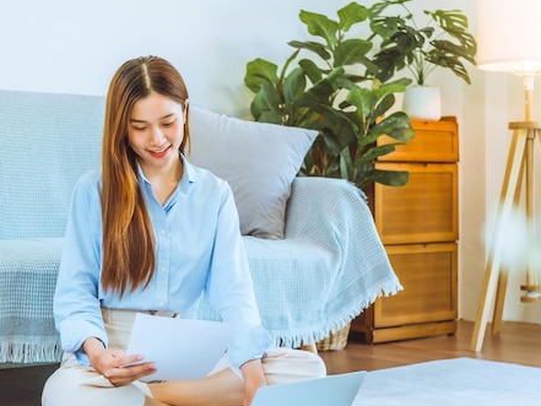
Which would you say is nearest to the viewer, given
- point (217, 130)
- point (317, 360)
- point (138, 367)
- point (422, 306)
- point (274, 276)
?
point (138, 367)

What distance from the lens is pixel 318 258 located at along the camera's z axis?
271cm

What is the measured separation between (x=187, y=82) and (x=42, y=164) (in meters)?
0.90

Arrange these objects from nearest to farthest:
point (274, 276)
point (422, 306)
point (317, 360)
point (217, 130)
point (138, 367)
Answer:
point (138, 367)
point (317, 360)
point (274, 276)
point (217, 130)
point (422, 306)

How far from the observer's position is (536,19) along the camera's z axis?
11.2 feet

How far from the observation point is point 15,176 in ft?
8.94

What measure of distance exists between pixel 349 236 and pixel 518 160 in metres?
1.02

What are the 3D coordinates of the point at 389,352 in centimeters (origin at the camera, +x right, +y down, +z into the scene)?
(41, 52, 337)

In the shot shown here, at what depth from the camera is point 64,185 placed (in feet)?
9.19

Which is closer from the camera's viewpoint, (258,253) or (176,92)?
(176,92)

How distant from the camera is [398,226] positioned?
12.1ft

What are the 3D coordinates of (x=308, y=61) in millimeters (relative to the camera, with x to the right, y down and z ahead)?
(138, -511, 3531)

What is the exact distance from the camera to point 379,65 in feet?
12.4

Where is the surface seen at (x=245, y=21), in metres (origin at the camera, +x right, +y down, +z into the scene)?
(-0.09, -0.69, 3.73)

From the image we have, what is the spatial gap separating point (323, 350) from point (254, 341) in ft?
4.84

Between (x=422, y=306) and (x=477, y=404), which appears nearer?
(x=477, y=404)

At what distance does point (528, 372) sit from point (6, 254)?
1558 mm

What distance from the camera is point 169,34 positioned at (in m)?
3.50

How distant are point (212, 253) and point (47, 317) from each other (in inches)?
16.3

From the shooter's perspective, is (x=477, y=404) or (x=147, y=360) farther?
(x=477, y=404)

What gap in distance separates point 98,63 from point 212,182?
1330mm

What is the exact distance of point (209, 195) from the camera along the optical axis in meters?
2.12

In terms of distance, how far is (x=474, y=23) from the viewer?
4.39 meters
